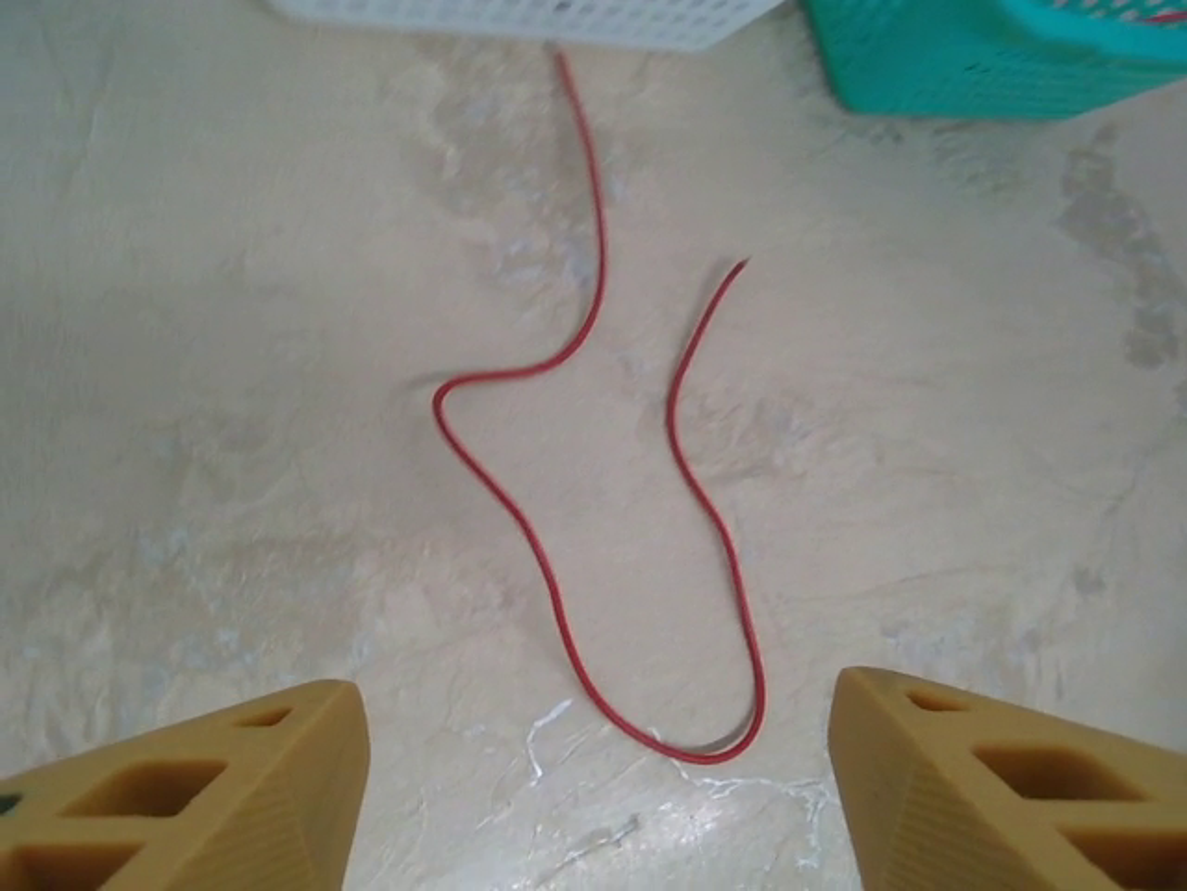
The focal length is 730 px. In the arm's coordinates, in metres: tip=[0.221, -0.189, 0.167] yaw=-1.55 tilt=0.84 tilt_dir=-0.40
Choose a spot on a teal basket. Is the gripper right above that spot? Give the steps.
Teal basket: at (900, 56)
Where the gripper would land: (389, 675)
Gap right in the picture ~ 0.194 m
Gap up in the picture ~ 0.268 m
Picture right, in the arm's axes = (cos(yaw), sin(yaw)) = (cos(-1.55), sin(-1.55)) = (0.021, -1.000)
Picture up, in the arm's axes = (-sin(yaw), cos(yaw)) = (1.000, 0.021)
Move = gap right * picture right + gap up * picture up = 0.194 * (0.021, -1.000) + 0.268 * (1.000, 0.021) = (0.272, -0.188) m
New position = tip + move = (0.221, -0.189) + (0.272, -0.188) = (0.493, -0.377) m
Length of the move = sqrt(0.272**2 + (-0.188)**2) = 0.331 m
Lined up (within 0.02 m)? 0.331 >= 0.02, so no
